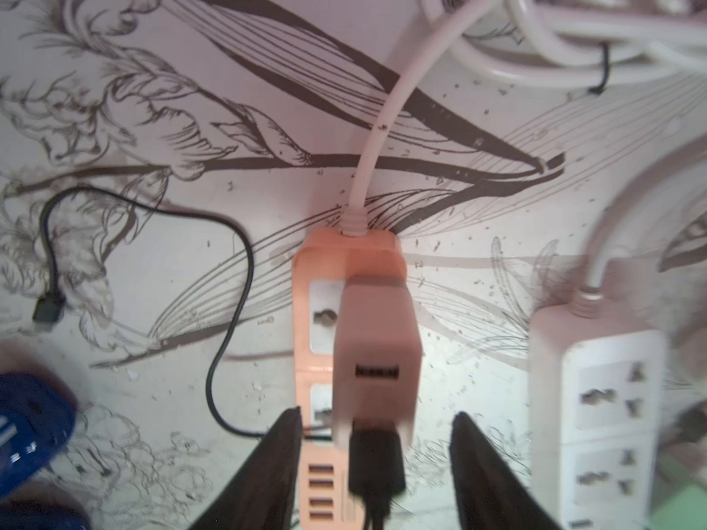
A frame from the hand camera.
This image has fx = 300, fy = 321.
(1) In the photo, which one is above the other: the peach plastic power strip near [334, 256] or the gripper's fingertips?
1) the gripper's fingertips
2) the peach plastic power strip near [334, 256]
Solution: 2
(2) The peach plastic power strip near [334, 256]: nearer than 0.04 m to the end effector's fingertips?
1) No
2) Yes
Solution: 1
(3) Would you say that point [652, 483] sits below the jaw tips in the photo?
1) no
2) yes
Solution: 2
